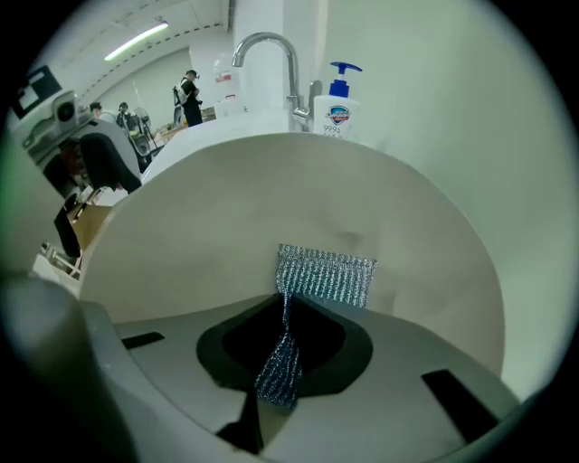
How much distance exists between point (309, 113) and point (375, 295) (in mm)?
350

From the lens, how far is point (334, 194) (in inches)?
6.01

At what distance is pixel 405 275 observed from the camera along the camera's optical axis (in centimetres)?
10.9

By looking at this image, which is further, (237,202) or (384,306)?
(237,202)

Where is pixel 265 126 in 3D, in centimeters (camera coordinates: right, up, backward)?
(-9.2, 39.0, -44.5)

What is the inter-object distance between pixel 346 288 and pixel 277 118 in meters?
0.623

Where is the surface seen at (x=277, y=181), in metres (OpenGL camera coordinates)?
(-0.015, 0.056, -0.156)

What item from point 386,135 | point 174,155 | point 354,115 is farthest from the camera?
point 174,155

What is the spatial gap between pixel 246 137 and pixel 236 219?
0.094 m

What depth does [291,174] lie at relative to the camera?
0.155 meters

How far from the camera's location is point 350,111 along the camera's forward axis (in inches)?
6.42

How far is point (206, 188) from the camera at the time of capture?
133 millimetres

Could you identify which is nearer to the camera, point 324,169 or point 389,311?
point 389,311

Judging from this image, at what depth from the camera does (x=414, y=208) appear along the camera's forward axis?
0.107 metres

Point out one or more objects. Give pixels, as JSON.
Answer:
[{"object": "blue-grey mesh scrubber", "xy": [326, 276]}, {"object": "soap pump bottle", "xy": [338, 104]}]

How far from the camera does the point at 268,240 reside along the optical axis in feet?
0.522

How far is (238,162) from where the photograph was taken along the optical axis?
139mm

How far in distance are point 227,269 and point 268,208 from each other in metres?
0.084
